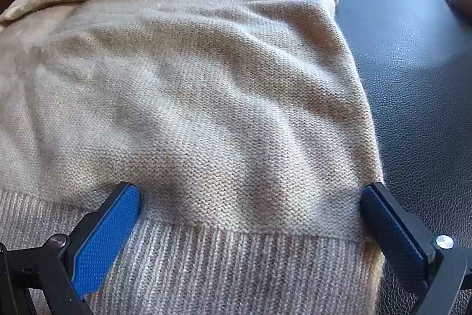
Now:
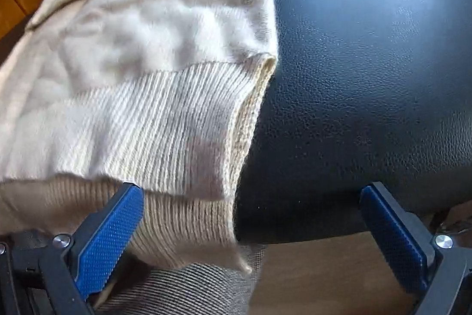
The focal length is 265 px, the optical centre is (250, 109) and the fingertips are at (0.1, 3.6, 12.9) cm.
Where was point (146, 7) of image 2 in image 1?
[168, 64]
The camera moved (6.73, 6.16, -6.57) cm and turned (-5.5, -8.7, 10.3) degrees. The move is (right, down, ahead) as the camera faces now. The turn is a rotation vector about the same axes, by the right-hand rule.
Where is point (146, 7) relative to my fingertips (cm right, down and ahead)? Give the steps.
Match in image 1: (168, 64)
Lens distortion: too large to triangulate
Depth: about 23.0 cm
Right of the camera: about -10.0 cm
Down from the camera: about -9.8 cm
Offset = (right, down, depth) - fingertips = (-10.0, -9.8, 23.0) - (0.1, 3.6, 12.9) = (-10.1, -13.4, 10.1) cm
Between the fingers? no
